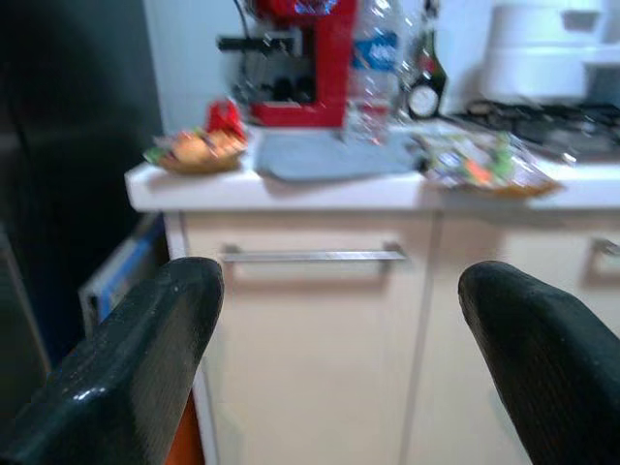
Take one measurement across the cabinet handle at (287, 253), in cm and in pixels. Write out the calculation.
Actual size: about 22.6 cm
Edge pixels: (222, 254), (404, 253)
Size in the image = sqrt((404 - 222)^2 + (254 - 253)^2) = 182 px
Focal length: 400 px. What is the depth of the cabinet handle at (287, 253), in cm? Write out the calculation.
Distance = focal length * actual size / size in the image = 400 * 22.6 / 182 = 49.7 cm
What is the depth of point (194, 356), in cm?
8.5
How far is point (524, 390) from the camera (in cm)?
7.6
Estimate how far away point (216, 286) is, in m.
0.096
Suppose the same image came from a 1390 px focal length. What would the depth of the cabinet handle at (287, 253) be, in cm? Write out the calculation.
Distance = focal length * actual size / size in the image = 1390 * 22.6 / 182 = 172.6 cm
